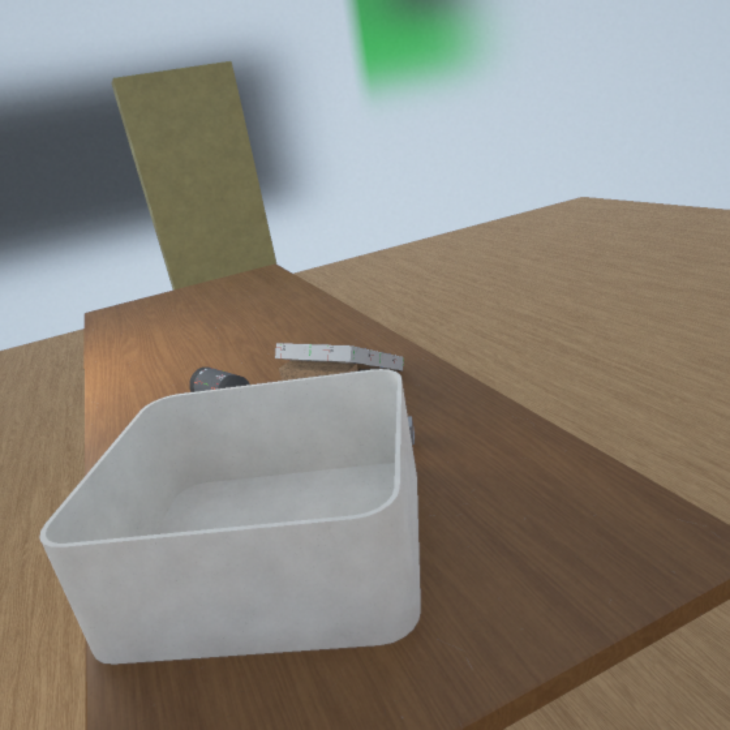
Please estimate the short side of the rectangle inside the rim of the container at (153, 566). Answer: 29.0 cm
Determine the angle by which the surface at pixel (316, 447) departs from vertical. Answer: 0 deg
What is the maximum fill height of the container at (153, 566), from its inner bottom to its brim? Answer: 13.7 cm
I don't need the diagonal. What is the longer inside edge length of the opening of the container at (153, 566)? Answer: 32.4 cm
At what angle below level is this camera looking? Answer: 23 deg
